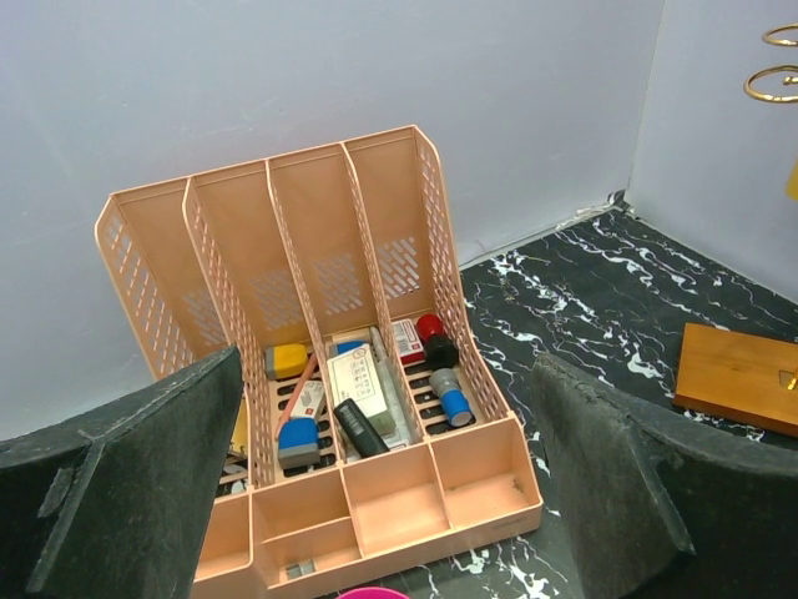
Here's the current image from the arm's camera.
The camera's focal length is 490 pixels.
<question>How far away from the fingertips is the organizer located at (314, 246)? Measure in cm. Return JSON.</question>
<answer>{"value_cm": 44.5}</answer>
